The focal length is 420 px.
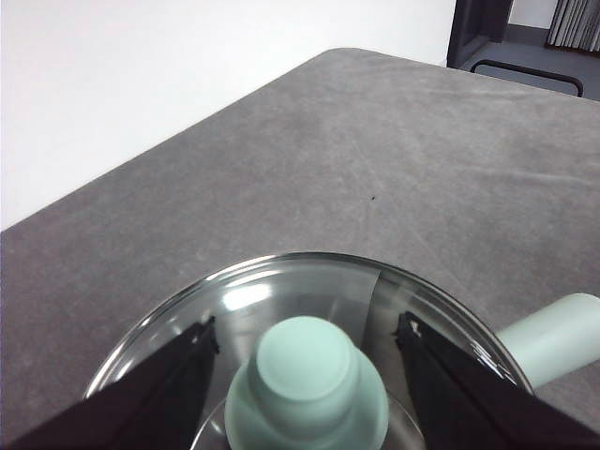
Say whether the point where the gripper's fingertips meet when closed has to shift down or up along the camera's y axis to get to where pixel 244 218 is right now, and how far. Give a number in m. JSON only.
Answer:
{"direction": "up", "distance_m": 0.036}

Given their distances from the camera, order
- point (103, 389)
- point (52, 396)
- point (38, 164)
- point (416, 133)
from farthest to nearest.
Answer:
point (416, 133), point (38, 164), point (52, 396), point (103, 389)

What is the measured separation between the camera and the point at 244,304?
19.6 cm

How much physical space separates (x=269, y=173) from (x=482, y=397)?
0.439 meters

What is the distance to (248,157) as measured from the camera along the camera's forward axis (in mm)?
526

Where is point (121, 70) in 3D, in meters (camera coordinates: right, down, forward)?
(-0.208, -0.174, 0.480)

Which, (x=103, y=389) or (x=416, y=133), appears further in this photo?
(x=416, y=133)

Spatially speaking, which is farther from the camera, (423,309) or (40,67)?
(40,67)

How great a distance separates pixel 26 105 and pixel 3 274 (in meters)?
0.164

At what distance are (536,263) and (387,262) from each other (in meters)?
0.132

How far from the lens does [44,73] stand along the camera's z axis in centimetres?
41.8

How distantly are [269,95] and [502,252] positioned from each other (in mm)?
417

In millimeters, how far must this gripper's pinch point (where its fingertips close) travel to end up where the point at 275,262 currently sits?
83

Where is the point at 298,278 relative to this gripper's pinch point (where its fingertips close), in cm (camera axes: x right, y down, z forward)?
(-0.5, -0.4, 7.8)

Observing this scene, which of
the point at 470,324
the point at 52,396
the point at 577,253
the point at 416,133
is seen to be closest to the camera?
the point at 470,324

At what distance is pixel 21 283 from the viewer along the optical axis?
384mm

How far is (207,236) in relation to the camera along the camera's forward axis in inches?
16.60

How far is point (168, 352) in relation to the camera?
3.86 inches

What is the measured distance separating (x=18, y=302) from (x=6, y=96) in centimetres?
19.3

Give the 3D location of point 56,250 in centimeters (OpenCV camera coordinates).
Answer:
(-24.2, 2.4, 41.3)

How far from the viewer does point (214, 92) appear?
60.0 cm

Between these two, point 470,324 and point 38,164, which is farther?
point 38,164

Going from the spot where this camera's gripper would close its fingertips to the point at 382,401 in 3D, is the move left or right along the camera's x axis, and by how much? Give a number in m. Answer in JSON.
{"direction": "right", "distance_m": 0.022}

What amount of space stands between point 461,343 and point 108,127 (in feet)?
1.514

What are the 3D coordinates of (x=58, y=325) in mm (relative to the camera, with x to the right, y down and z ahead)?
(-202, 82, 348)

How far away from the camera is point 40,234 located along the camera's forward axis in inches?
16.99

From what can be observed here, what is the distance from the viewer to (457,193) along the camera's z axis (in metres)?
0.463
